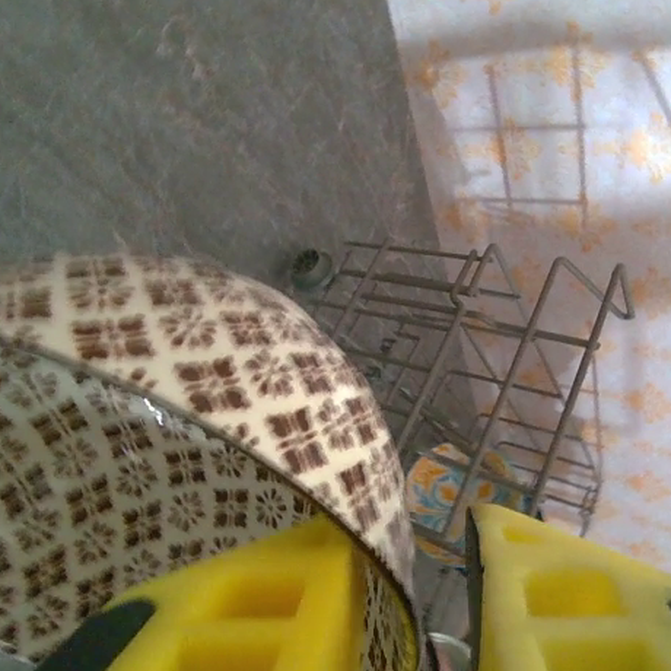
Query: How far is the brown-patterned bowl @ column 115, row 377 from the end effector fingertips (cm)? Roughly is fine. Just the number.
Result: 5
